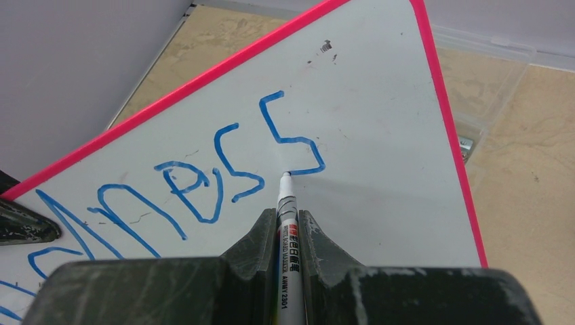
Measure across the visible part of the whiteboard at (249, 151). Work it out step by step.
True size ≈ 24.7 cm
Edge pixels: (30, 178), (454, 127)
Size in pixels = √((454 - 30)² + (178 - 127)²) = 427 px
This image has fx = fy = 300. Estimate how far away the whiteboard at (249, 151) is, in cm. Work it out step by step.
Distance = focal length · true size / size in pixels = 300 · 24.7 / 427 = 17.4 cm
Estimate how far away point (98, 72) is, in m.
0.592
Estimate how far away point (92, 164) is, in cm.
16.6
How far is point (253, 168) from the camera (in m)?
0.177
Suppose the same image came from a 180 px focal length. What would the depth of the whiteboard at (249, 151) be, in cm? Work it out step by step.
Distance = focal length · true size / size in pixels = 180 · 24.7 / 427 = 10.4 cm
